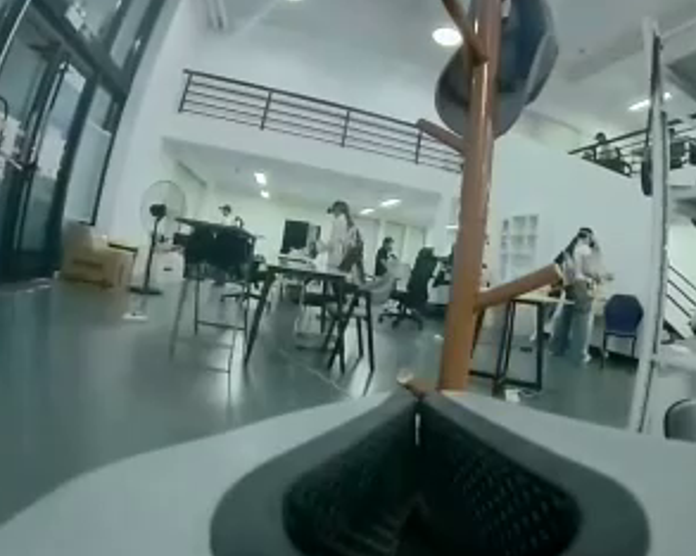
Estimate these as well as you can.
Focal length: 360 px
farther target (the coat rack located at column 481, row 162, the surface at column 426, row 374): the surface at column 426, row 374
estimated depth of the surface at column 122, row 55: 384.7 cm
